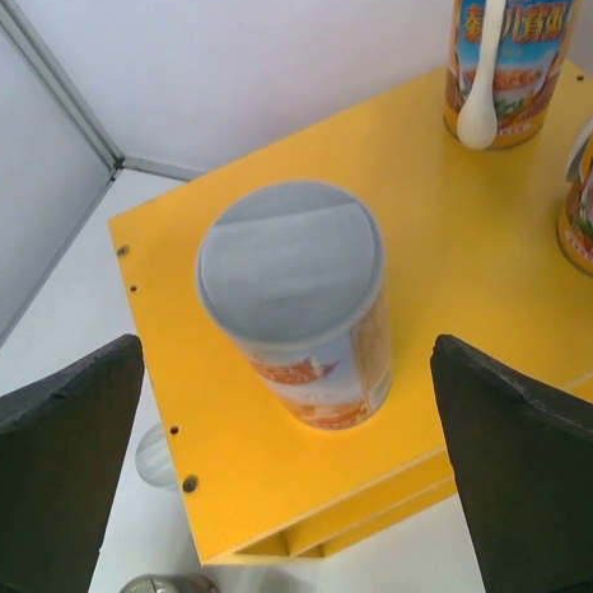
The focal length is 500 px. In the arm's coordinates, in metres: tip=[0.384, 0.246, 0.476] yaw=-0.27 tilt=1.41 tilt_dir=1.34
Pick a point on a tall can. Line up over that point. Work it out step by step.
Tall can: pixel (541, 8)
Going straight down, the gripper lands at: (300, 368)
Gap right in the picture ≈ 0.120 m
Gap up in the picture ≈ 0.174 m
Picture right, in the arm's axes = (cos(yaw), sin(yaw)) = (cos(-0.27), sin(-0.27)) = (0.964, -0.267)
Picture up, in the arm's axes = (-sin(yaw), cos(yaw)) = (0.267, 0.964)
Move = gap right × picture right + gap up × picture up = 0.120 × (0.964, -0.267) + 0.174 × (0.267, 0.964) = (0.162, 0.136) m
New position = tip + move = (0.384, 0.246) + (0.162, 0.136) = (0.546, 0.382) m
Distance to move = √(0.162² + 0.136²) = 0.212 m
Lined up before the move (within 0.02 m)? 0.212 ≥ 0.02, so no
